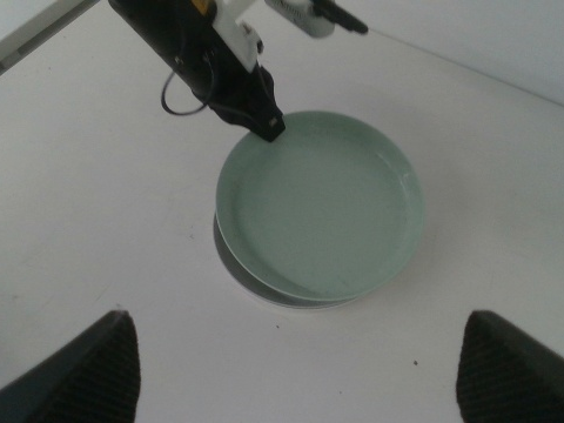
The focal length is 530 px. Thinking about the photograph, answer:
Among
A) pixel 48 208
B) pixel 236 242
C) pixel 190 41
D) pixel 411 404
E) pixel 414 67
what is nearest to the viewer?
pixel 190 41

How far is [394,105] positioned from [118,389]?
0.564 metres

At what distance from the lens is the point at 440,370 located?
44.5 centimetres

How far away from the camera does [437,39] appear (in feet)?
2.059

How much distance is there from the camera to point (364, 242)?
483 millimetres

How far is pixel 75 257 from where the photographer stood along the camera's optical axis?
20.90 inches

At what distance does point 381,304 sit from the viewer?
1.579 ft

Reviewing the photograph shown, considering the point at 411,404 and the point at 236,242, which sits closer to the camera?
the point at 411,404

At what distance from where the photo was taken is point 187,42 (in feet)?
1.192

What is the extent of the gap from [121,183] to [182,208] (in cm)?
8.1

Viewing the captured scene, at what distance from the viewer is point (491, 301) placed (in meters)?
0.478

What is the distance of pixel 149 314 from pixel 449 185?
0.325m

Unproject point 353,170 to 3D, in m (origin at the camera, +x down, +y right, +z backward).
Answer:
(-0.039, 0.068, -0.510)

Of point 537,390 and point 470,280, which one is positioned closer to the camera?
point 537,390

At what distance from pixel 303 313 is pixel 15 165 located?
380 mm

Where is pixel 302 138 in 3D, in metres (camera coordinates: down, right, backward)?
(-0.072, 0.020, -0.521)

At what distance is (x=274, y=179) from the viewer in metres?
0.507

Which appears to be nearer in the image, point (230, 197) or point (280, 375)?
point (280, 375)

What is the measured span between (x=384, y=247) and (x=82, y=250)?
11.82 inches

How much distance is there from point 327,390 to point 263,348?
6.5 cm

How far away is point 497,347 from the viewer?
4.00 inches

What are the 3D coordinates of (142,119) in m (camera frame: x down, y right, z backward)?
(-0.111, -0.168, -0.635)

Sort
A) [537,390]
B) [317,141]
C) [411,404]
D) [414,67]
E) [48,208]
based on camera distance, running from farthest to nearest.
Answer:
1. [414,67]
2. [48,208]
3. [317,141]
4. [411,404]
5. [537,390]
